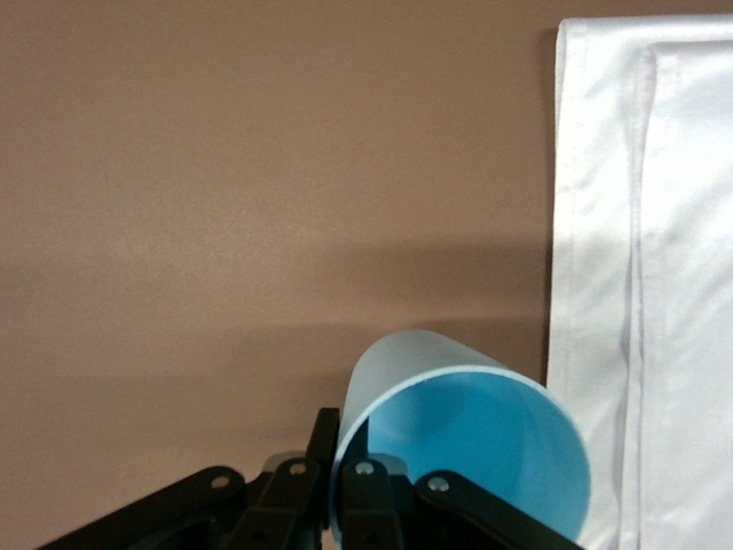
Operator: the depth at the blue cup at x=458, y=441? Use centimeters. Answer in JSON.
Robot: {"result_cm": 19.7}
Operator: What is the distance between the blue cup at x=458, y=441 and the surface at x=189, y=20, measured point to point? Use centimeters. Answer in JSON.
Robot: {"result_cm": 25.3}
Operator: How far is the surface at x=189, y=20 from where the picture was taken? Use centimeters. Answer in JSON.
Robot: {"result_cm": 23.4}
